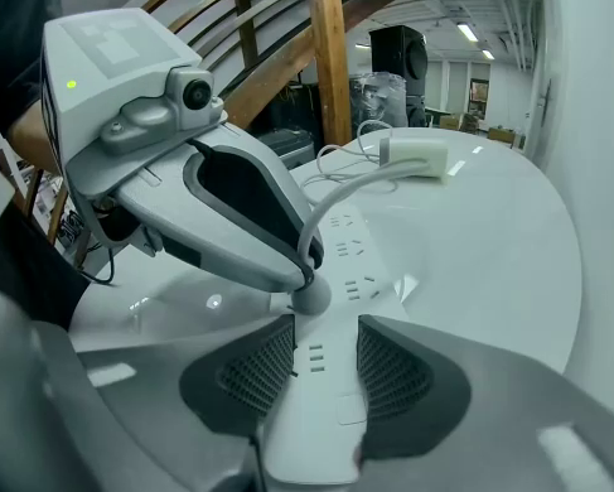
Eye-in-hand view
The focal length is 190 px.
Query: farther from camera: the grey plug @ (312,293) or the power strip @ (348,255)?
Result: the power strip
Query: Work out how far the power strip @ (348,255) is from the spot at (290,308). Don't use digits.
Result: sixty-five millimetres
Query: Does the spot at (361,107) lie farther from the camera than the spot at (283,125)? Reply YES or NO.
Result: NO
Query: What is the distance between the camera and the spot at (290,308)? Don't use digits.
Result: one hundred thirty-two millimetres
Query: I want to know how far the spot at (469,332) is from the camera. Don't use digits.
Result: one hundred ten millimetres
Query: How do the spot at (342,377) and the spot at (196,144) compare, which is closer to the camera?
Result: the spot at (342,377)
Query: How far does the spot at (184,228) lie from the point of view of this shot? Don't use digits.
Result: ninety-five millimetres
